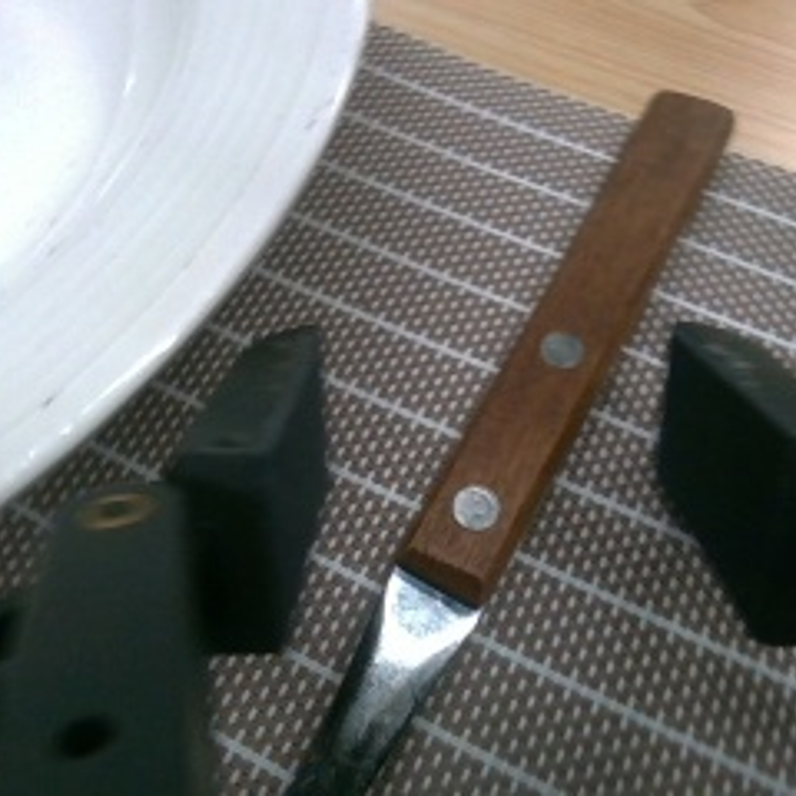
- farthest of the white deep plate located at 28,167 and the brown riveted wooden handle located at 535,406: white deep plate
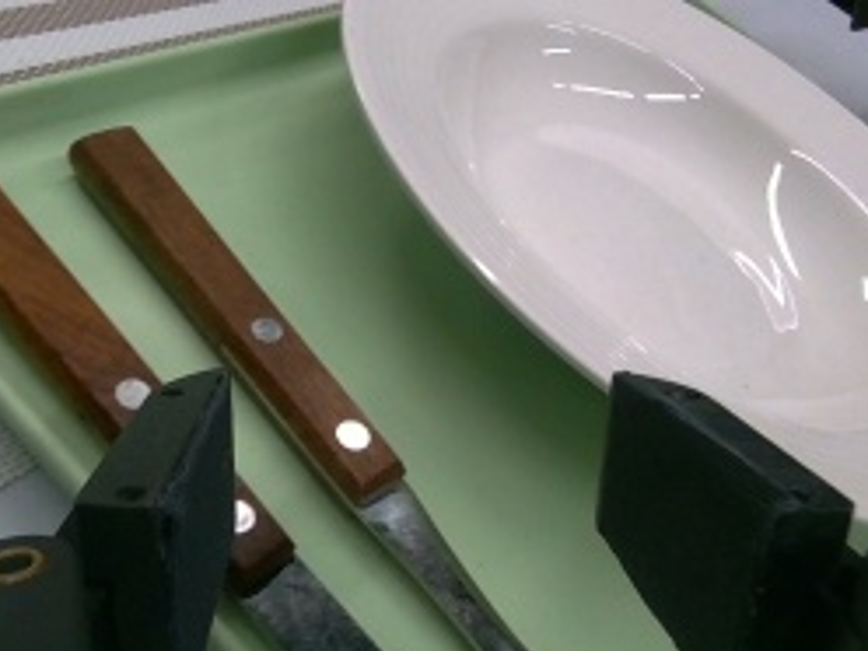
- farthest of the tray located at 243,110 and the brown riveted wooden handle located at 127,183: tray
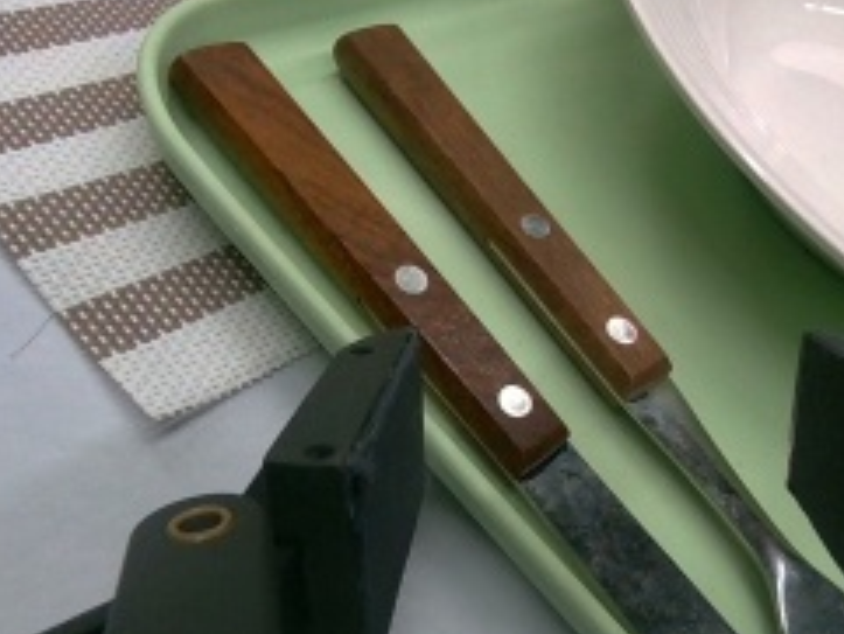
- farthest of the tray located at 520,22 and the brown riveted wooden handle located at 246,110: tray
